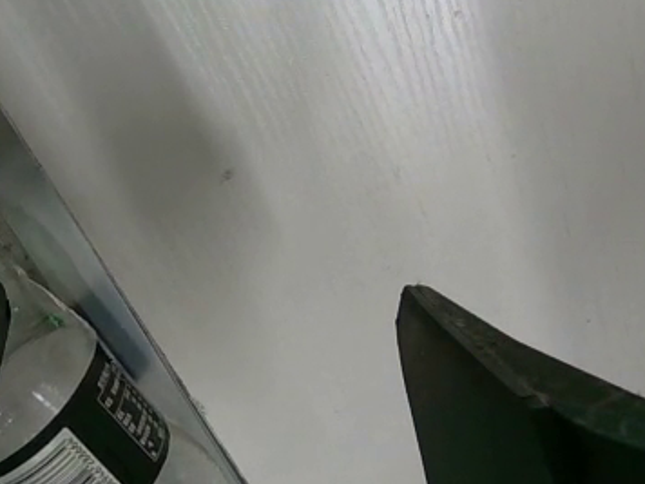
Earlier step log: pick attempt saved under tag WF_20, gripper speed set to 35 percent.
**Report the depth value at the surface at (58, 426).**
About 188 mm from the camera.

**Is the surface at (504, 251) out past 400 mm from the camera?**
no

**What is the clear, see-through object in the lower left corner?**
It looks like a clear plastic bottle.

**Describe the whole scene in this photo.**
A pale, faintly grained surface fills most of the view, with a dark pointed piece, probably part of the gripper, reaching in from the lower right. At the lower left, past a straight edge, lies a clear bottle with a black label and a barcode.

**What's the depth of the dark label at pixel (49, 448) in this frame?**
Around 187 mm.

**Judge whether the surface at (124, 8) lies more than 90 mm away from the camera.**
yes

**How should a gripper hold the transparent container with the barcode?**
Grip it gently around its body, since thin plastic can crush if squeezed too hard.

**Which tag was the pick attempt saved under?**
WF_20

